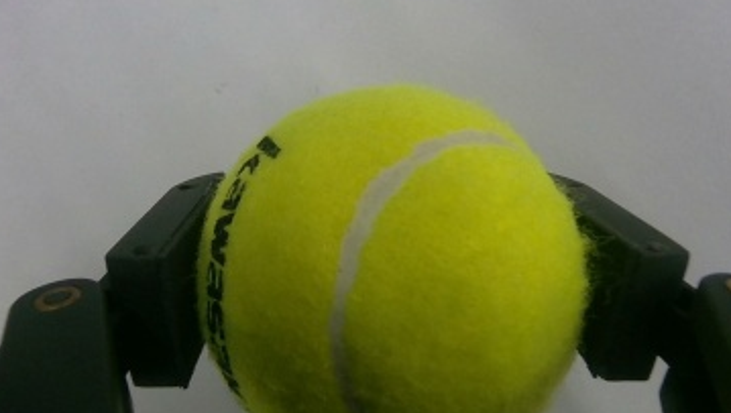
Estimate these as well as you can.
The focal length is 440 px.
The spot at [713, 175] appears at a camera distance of 131 millimetres.
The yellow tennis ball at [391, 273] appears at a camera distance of 57 millimetres.
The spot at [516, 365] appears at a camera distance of 61 millimetres.
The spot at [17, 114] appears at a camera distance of 134 millimetres.
